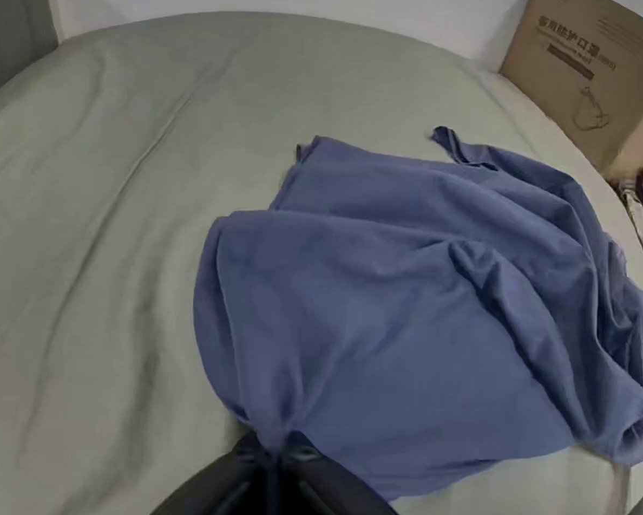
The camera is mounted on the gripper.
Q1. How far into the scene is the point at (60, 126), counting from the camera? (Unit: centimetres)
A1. 24.2 centimetres

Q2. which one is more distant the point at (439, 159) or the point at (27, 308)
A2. The point at (439, 159)

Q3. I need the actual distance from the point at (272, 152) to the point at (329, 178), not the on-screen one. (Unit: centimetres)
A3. 6.1 centimetres

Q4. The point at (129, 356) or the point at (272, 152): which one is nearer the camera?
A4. The point at (129, 356)

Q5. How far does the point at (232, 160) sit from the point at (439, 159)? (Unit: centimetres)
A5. 20.4 centimetres

